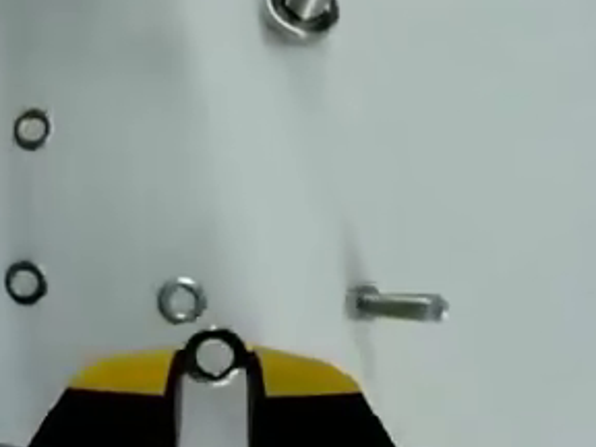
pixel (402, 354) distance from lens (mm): 191
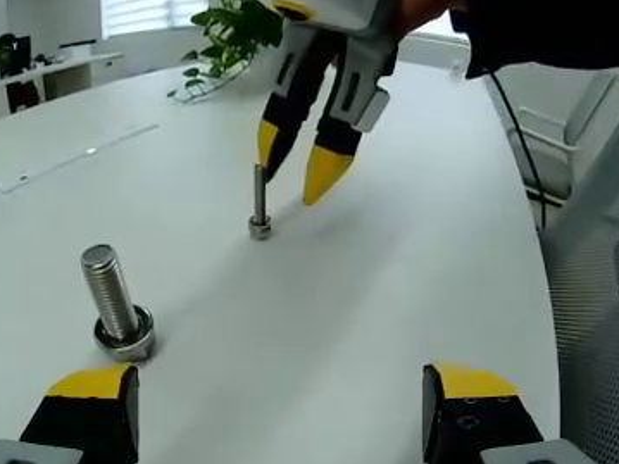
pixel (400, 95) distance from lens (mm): 875
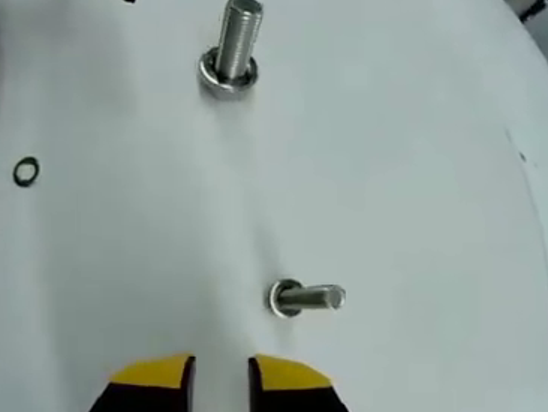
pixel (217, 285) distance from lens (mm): 154
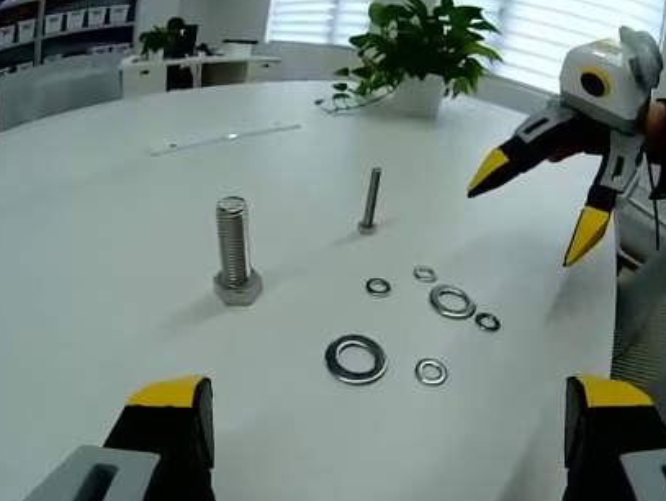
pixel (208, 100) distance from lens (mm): 816
